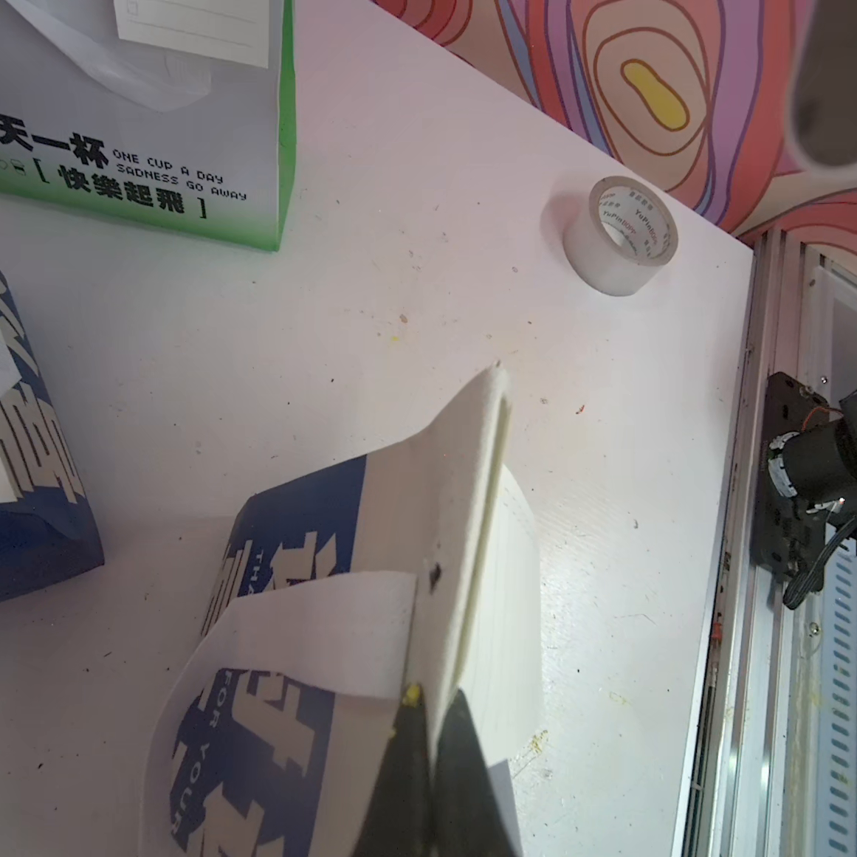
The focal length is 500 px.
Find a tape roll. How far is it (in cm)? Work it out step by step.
Position in the image: (607, 232)
Edge pixels: (579, 275), (658, 197)
Apparent span = √((658 − 579)² + (275 − 197)²) = 111 px
True span ≈ 10.9 cm
Distance = focal length × true span ÷ apparent span = 500 × 10.9 ÷ 111 = 49.1 cm
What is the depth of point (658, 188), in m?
0.59
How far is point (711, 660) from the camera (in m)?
0.40
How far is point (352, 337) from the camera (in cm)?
39.3
